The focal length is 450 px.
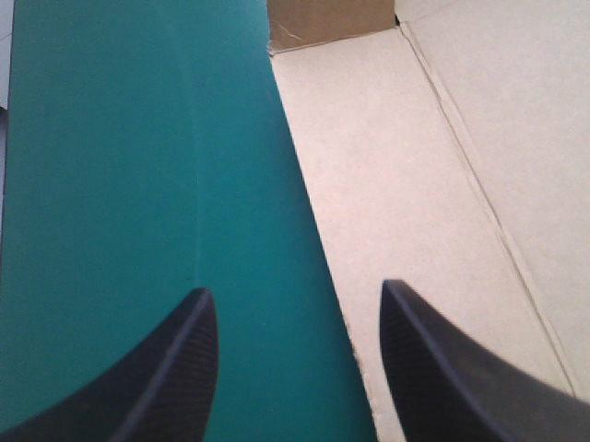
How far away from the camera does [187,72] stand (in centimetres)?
40.4

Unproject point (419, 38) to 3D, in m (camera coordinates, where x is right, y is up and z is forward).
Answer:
(0.094, 0.117, 0.335)

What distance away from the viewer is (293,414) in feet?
0.88

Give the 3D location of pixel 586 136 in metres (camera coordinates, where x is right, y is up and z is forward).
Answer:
(0.173, 0.036, 0.270)

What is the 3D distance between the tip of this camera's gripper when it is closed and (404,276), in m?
0.17

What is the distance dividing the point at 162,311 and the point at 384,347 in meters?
0.24

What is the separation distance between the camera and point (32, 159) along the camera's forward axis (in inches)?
16.91

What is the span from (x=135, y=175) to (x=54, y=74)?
0.18 metres

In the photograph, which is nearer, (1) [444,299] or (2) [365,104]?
(1) [444,299]

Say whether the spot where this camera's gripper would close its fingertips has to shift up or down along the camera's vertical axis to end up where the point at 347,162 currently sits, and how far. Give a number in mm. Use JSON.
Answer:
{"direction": "up", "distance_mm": 56}

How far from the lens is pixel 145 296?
331 millimetres

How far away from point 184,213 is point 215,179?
0.04 m

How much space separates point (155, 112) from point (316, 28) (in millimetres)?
158

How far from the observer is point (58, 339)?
343mm

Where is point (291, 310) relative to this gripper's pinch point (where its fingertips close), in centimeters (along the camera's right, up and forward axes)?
(-0.1, -4.0, 17.1)

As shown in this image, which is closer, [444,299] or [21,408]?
[444,299]

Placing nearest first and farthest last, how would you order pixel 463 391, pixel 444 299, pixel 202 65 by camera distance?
pixel 463 391, pixel 444 299, pixel 202 65

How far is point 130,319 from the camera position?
32.8 centimetres

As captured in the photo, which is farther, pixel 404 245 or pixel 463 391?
pixel 404 245

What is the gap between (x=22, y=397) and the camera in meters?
0.34

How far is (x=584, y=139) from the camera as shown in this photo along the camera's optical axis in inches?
10.65

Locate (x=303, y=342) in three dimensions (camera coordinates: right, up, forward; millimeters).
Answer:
(8, -89, 281)

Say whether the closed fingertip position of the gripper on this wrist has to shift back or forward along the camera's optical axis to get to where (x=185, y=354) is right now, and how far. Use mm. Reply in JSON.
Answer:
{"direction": "back", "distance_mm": 29}

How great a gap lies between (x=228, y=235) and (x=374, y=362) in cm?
13.3

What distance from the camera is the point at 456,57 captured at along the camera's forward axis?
31.9 cm

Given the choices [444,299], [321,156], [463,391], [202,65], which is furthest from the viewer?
[202,65]

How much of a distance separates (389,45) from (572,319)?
0.22 meters
